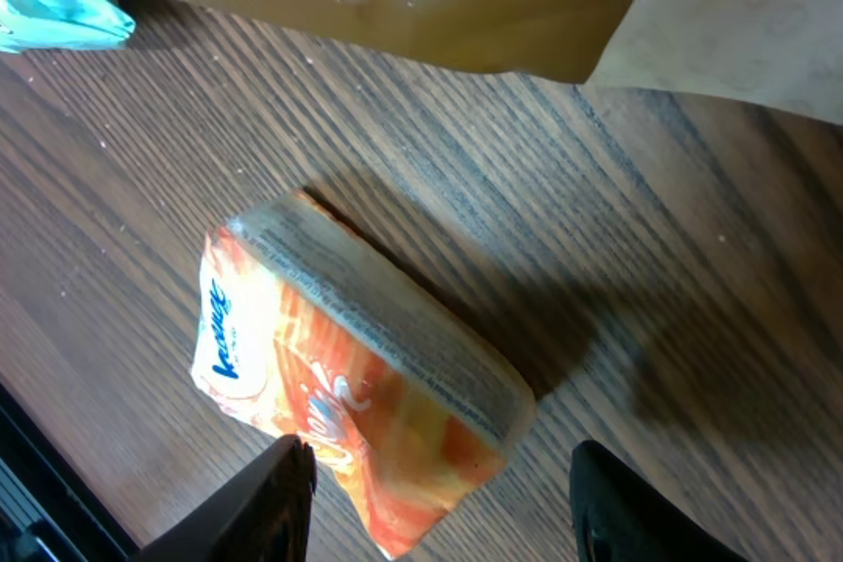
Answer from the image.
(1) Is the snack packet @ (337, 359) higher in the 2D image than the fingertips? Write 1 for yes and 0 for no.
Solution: 1
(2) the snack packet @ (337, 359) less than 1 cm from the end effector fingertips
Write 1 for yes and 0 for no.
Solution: 0
